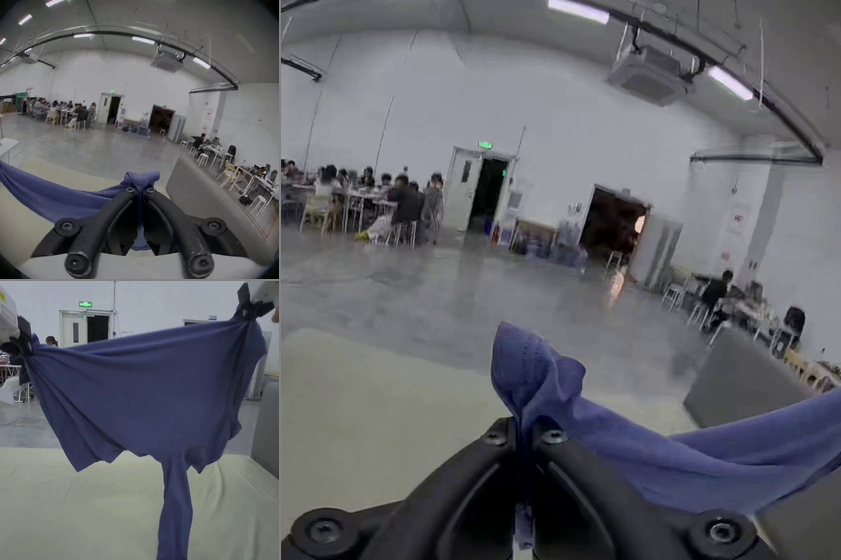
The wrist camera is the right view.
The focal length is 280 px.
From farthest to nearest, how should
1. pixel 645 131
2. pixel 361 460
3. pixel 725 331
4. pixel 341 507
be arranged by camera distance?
1. pixel 645 131
2. pixel 725 331
3. pixel 361 460
4. pixel 341 507

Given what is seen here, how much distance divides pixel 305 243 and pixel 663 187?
25.719ft

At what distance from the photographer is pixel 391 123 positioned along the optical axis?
522.3 centimetres

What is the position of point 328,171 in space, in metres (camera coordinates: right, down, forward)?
(-3.885, -1.987, 3.371)

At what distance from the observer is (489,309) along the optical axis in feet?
9.669

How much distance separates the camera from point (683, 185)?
695.1 cm

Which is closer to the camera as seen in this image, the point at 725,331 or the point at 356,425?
the point at 356,425

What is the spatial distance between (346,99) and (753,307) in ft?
33.590

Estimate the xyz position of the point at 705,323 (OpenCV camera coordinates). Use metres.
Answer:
(2.755, 0.783, 4.815)

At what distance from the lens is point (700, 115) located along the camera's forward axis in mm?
6419

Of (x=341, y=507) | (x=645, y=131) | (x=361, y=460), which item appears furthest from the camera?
(x=645, y=131)

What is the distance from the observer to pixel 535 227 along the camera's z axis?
6.178 metres

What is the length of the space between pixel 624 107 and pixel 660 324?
5340 mm

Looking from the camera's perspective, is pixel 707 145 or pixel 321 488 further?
pixel 707 145

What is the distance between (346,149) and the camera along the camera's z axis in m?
5.104

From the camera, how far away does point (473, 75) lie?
529.4 centimetres

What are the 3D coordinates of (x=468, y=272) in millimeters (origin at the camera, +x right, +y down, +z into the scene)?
(-1344, -120, 3902)

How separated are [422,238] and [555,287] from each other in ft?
8.445

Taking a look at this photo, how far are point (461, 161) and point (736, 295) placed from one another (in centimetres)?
658.8

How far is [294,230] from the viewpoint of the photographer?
124.22 inches

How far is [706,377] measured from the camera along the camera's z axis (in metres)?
1.198

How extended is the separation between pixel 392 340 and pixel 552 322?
1794mm

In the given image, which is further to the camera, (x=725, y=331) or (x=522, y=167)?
(x=522, y=167)
